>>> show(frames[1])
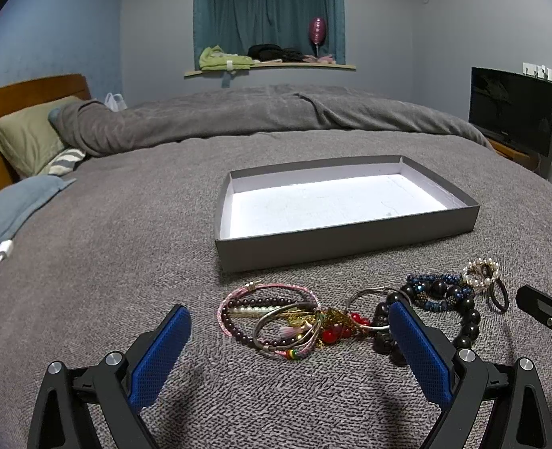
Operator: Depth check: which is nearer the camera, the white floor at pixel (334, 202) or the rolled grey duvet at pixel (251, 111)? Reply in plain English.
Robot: Between the white floor at pixel (334, 202) and the rolled grey duvet at pixel (251, 111), the lens is nearest to the white floor.
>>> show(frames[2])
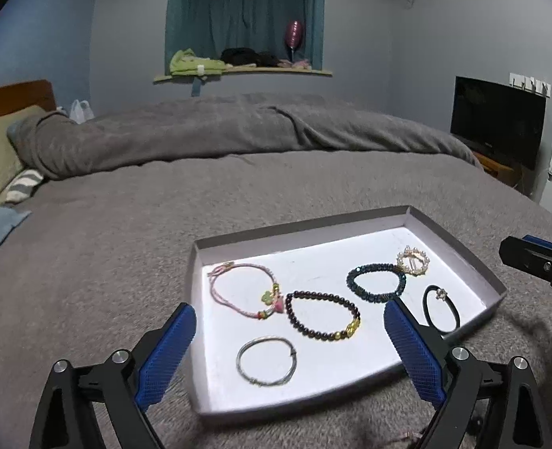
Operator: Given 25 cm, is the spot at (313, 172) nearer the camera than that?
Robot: No.
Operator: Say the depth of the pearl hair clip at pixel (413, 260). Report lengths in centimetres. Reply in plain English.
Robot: The pearl hair clip at pixel (413, 260) has a depth from the camera of 26.0 cm.
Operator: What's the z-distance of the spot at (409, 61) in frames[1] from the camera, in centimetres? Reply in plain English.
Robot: The spot at (409, 61) in frames[1] lies at roughly 190.5 cm from the camera.
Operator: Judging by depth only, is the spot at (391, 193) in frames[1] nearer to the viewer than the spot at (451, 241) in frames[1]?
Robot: No.
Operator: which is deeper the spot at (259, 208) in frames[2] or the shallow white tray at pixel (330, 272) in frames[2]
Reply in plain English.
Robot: Comparing the shallow white tray at pixel (330, 272) in frames[2] and the spot at (259, 208) in frames[2], the more distant object is the spot at (259, 208) in frames[2].
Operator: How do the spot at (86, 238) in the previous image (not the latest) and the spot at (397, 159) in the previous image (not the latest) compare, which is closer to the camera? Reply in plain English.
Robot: Of the two, the spot at (86, 238) in the previous image (not the latest) and the spot at (397, 159) in the previous image (not the latest), the one nearest the camera is the spot at (86, 238) in the previous image (not the latest).
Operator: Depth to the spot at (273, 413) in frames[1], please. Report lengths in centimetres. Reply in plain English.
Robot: Relative to the camera, the spot at (273, 413) in frames[1] sits at a depth of 10.1 cm.
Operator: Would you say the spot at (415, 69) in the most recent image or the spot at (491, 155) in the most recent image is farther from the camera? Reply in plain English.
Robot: Of the spot at (415, 69) in the most recent image and the spot at (491, 155) in the most recent image, the more distant from the viewpoint is the spot at (415, 69) in the most recent image.
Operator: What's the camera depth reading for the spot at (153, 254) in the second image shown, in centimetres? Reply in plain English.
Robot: The spot at (153, 254) in the second image shown appears at a camera distance of 29.2 cm.
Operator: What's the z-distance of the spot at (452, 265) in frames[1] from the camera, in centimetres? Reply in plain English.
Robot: The camera is separated from the spot at (452, 265) in frames[1] by 18.6 cm.
